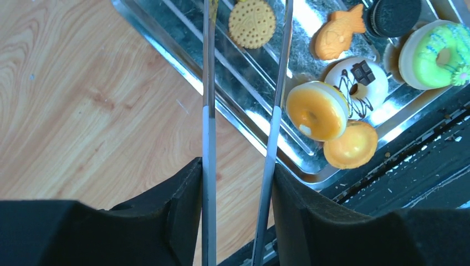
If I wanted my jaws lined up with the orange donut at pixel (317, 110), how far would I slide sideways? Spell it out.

eight centimetres right

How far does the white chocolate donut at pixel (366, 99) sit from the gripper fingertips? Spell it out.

eighteen centimetres

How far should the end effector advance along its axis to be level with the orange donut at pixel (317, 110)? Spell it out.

nine centimetres

